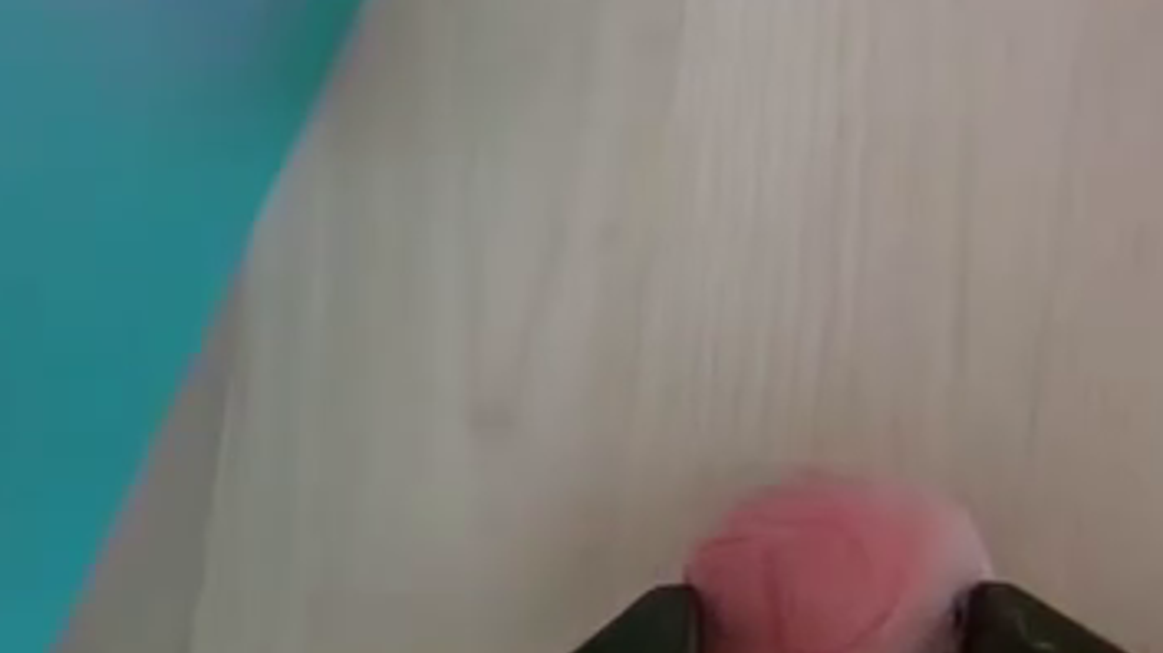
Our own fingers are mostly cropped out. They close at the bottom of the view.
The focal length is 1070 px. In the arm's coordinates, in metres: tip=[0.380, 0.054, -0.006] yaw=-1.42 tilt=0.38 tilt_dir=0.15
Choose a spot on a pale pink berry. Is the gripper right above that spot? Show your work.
Pale pink berry: pixel (822, 634)
Spot straight below the gripper: (836, 642)
Gap right in the image ~ -0.002 m
Gap up in the image ~ 0.001 m
Image right, in the arm's axes = (cos(yaw), sin(yaw)) = (cos(-1.42), sin(-1.42)) = (0.150, -0.989)
Image up, in the arm's axes = (-sin(yaw), cos(yaw)) = (0.989, 0.150)
Move = gap right * image right + gap up * image up = -0.002 * (0.150, -0.989) + 0.001 * (0.989, 0.150) = (0.001, 0.002) m
Target = tip + move = (0.380, 0.054) + (0.001, 0.002) = (0.381, 0.056) m
Distance to move = sqrt(0.001**2 + 0.002**2) = 0.002 m
Lined up (within 0.02 m)? 0.002 < 0.02, so yes
